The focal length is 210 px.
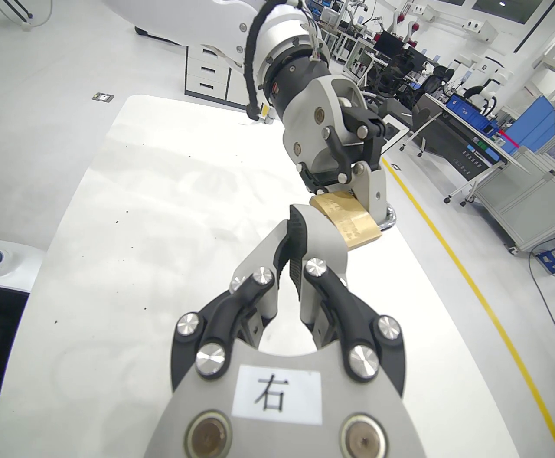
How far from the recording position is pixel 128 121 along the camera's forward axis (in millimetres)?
447

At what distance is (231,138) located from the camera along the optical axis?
50.5 cm

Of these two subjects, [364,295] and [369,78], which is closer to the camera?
[364,295]

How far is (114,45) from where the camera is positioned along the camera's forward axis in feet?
7.53

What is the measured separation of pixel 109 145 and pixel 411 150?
3641 millimetres

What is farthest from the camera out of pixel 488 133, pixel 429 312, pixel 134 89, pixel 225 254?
pixel 488 133

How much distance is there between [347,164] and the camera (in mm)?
142

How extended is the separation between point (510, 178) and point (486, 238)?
0.79 metres

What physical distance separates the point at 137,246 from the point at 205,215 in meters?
0.11

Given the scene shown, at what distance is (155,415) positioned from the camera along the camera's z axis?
179 millimetres

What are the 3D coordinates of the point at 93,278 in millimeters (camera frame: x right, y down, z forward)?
(-226, 69, 238)

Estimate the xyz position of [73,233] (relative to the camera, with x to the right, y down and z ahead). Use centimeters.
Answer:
(-27.9, 1.7, 26.3)

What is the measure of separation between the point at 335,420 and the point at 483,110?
437.4cm

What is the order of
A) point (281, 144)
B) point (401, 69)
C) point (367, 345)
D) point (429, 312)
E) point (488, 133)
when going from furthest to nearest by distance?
point (401, 69) > point (488, 133) > point (281, 144) > point (429, 312) > point (367, 345)

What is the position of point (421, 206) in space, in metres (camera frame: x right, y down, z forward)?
(1.403, -0.142, 2.036)

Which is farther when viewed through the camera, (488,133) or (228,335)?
(488,133)

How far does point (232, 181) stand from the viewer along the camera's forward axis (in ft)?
1.34

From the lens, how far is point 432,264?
4.985 ft

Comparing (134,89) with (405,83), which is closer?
(134,89)

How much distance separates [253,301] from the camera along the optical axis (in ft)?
0.26

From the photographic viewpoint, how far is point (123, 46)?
7.733 ft

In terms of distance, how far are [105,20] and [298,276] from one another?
4.79m

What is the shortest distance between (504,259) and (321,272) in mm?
2846
